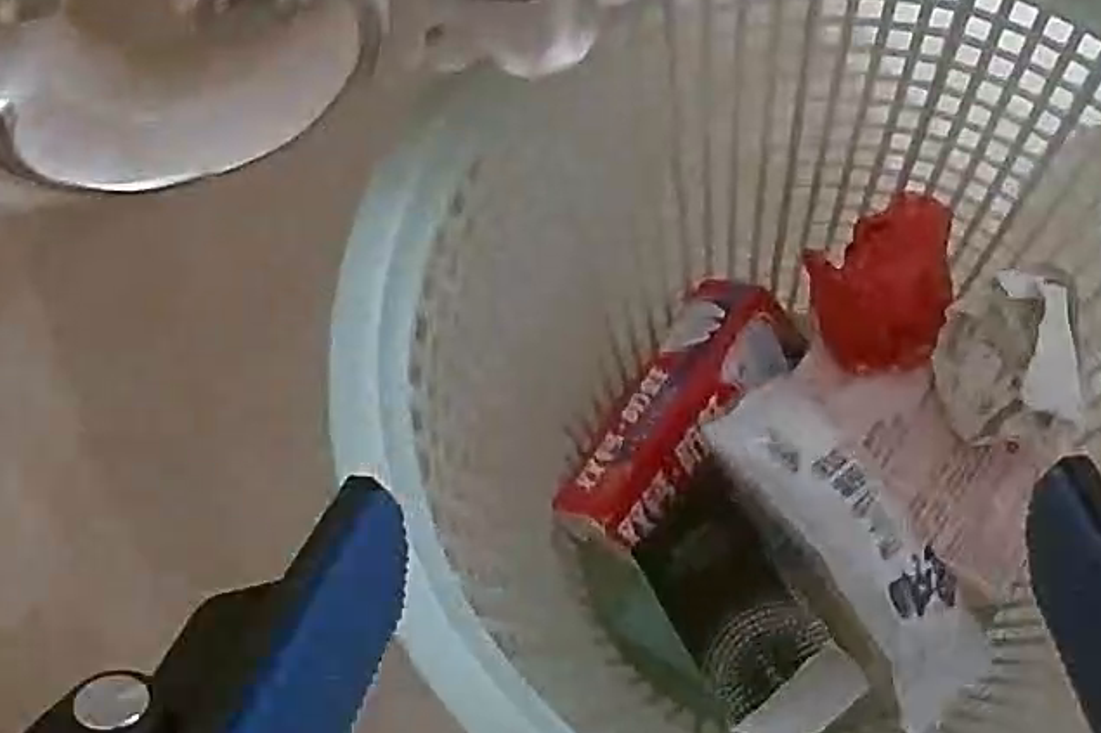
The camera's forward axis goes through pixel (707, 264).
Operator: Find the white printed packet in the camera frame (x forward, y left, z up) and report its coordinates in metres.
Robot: (0.315, -0.044, -0.090)
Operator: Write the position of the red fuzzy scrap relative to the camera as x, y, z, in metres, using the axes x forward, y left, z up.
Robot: (0.355, -0.059, -0.019)
